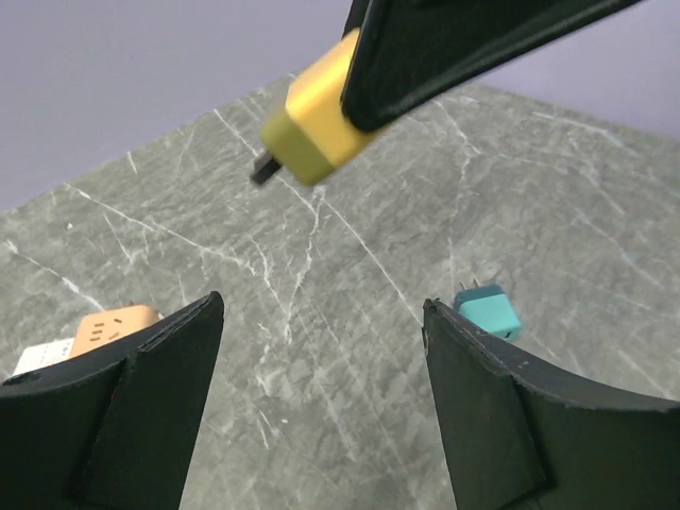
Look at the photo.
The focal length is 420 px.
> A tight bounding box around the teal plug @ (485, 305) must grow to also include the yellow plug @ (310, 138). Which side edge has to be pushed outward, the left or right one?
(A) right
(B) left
(B) left
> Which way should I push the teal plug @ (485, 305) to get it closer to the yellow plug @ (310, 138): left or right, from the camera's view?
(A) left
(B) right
(A) left
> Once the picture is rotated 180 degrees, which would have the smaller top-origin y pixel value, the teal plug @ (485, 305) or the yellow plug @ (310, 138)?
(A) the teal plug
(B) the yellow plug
(A) the teal plug
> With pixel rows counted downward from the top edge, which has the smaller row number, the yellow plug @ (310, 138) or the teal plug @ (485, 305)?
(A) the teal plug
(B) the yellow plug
(B) the yellow plug
